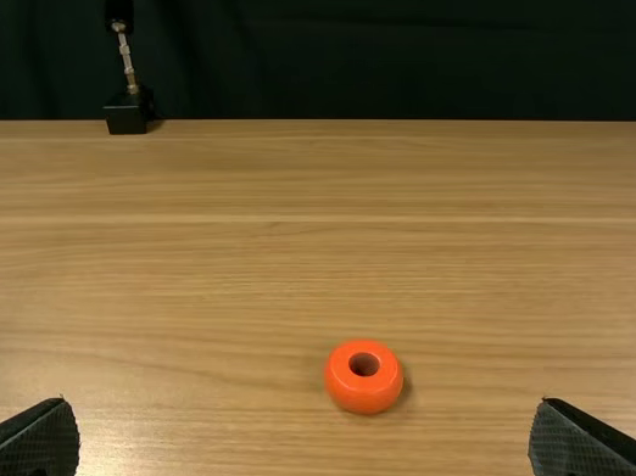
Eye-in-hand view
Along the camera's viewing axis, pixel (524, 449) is 9.5 inches out.
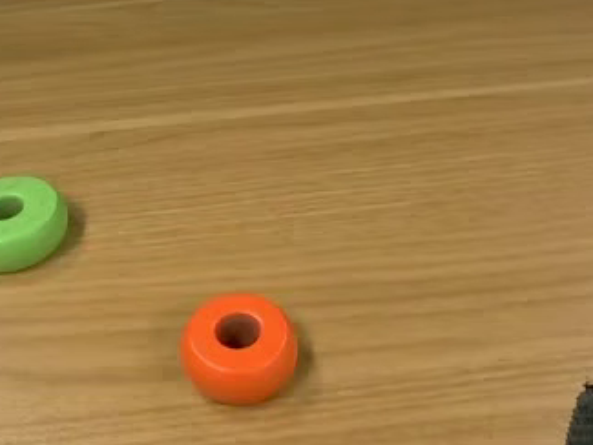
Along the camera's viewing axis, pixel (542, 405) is 10.7 inches out.
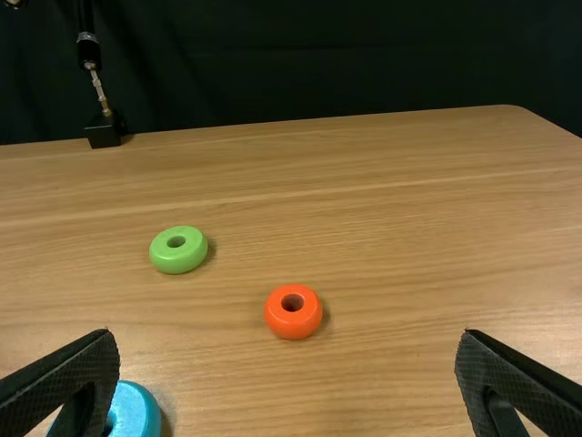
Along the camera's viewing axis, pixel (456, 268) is 12.2 inches out.
